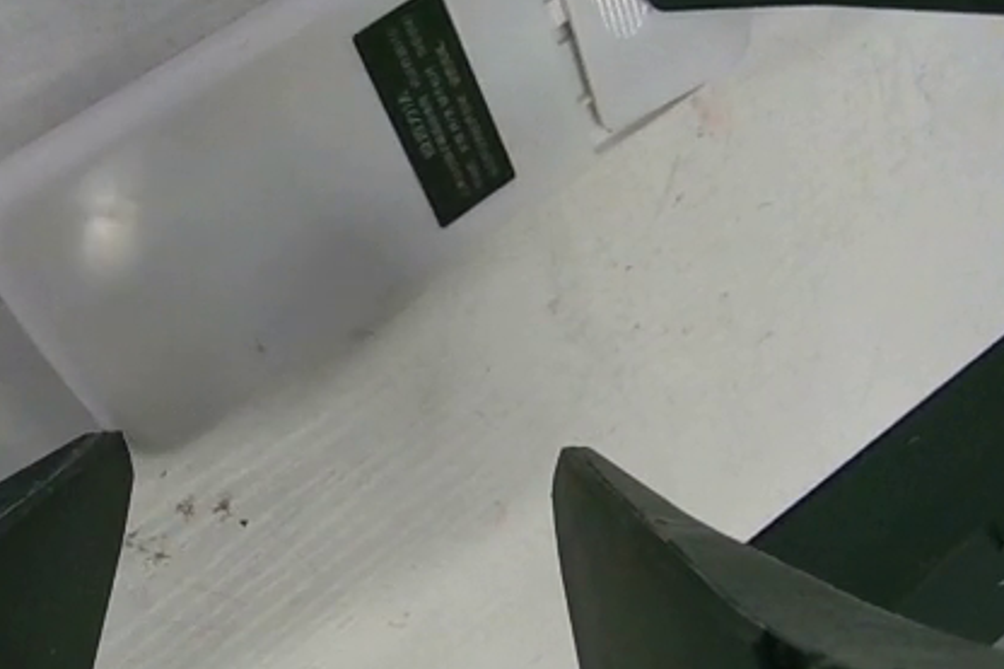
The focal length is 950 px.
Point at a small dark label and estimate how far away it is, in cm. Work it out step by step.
Pixel: (413, 54)
Endpoints: (394, 10), (481, 202)
Span in the image = √((481 - 394)² + (202 - 10)²) = 211 px
Physical span ≈ 3.5 cm
Distance from the camera = focal length × physical span / span in the image = 950 × 3.5 / 211 = 15.8 cm
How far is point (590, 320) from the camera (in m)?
0.211
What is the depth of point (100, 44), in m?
0.149
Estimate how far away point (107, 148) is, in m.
0.136
